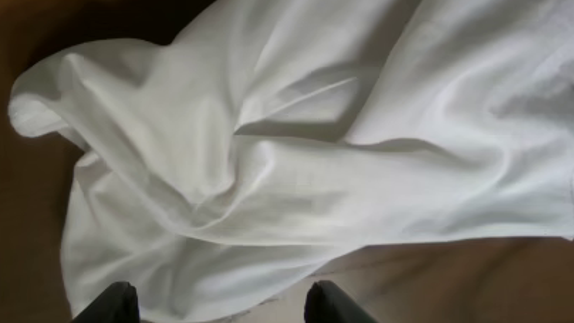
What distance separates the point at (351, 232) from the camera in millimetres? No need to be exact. 237 mm
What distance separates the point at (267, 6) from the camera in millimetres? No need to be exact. 211 mm
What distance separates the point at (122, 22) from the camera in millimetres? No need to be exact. 206 mm
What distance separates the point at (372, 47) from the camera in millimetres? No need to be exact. 225 mm
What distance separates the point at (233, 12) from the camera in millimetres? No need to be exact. 209 mm
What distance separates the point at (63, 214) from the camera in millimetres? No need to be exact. 222 mm
